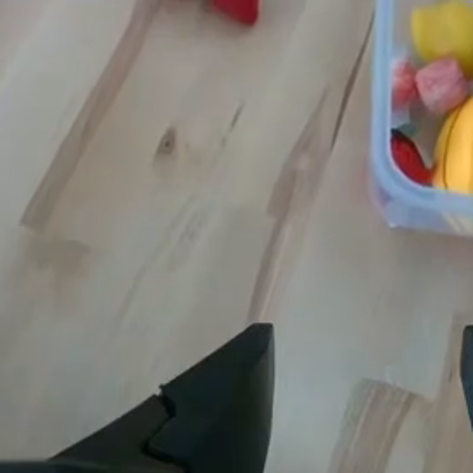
**Question:** When the pink berry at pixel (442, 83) is dragged toward the photo's centre, which side of it trails, right or left?
a: left b: right
**Answer:** b

**Question:** Which half of the frame is the better place to drop a tool that must not touch the pink berry, right or left?
a: right b: left
**Answer:** b

